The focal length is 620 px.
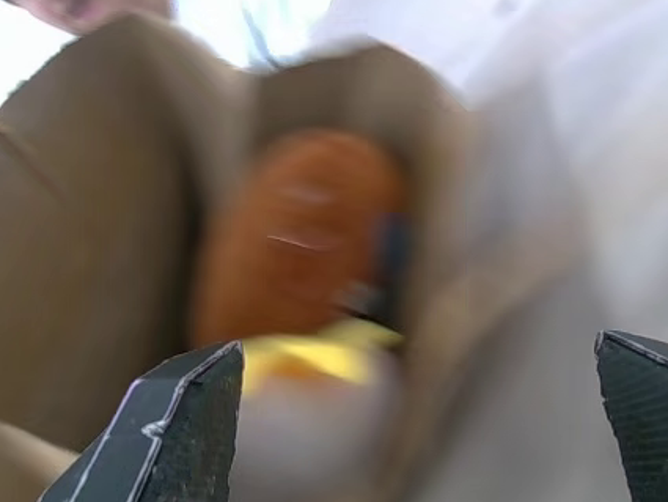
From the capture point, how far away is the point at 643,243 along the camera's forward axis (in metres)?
0.140

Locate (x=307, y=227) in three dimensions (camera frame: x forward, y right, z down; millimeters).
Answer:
(190, -8, -7)

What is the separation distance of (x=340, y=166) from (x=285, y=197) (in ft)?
0.064

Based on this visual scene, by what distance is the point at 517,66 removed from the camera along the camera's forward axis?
23.3cm

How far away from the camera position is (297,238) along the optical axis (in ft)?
0.625

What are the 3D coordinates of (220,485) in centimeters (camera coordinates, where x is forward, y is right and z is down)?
(8.5, -1.6, 3.3)

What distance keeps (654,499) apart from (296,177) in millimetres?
139

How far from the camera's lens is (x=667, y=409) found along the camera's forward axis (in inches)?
3.02

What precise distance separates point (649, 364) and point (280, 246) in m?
0.126

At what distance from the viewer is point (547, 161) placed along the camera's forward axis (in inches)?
7.37

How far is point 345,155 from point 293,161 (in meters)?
0.017

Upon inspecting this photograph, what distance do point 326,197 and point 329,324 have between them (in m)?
0.039

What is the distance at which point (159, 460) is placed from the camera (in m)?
0.065

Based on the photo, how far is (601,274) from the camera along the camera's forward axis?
14.7 cm

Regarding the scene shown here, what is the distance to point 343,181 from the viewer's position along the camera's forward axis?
0.622 feet

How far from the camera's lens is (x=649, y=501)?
0.080 metres

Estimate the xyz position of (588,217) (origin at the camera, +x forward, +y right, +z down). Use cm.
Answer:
(15.9, 6.6, -0.9)

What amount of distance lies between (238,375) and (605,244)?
0.100 m

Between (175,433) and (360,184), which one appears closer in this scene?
(175,433)
